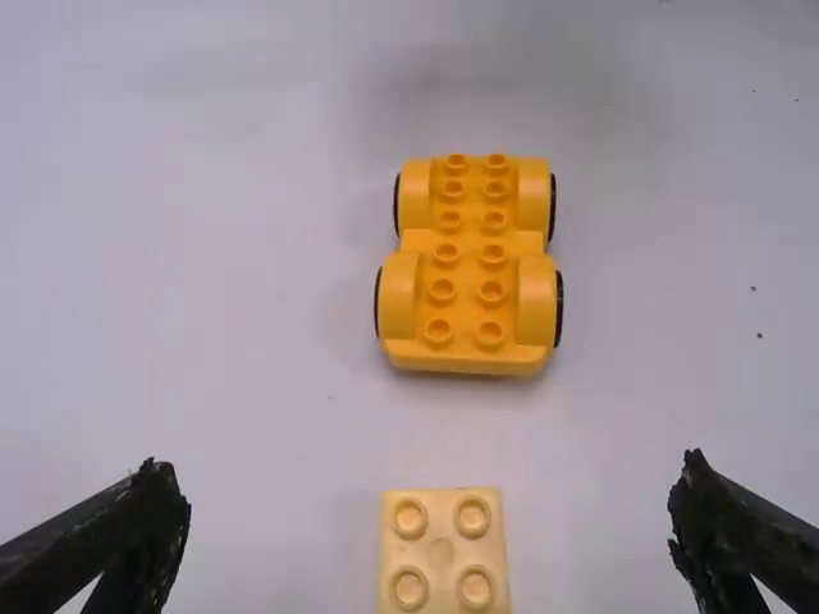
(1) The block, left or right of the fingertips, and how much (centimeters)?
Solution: right: 0.5 centimeters
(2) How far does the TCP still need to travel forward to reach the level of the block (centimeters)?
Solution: 1.3 centimeters
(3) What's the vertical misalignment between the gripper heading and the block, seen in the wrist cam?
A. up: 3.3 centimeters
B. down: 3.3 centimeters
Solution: B. down: 3.3 centimeters
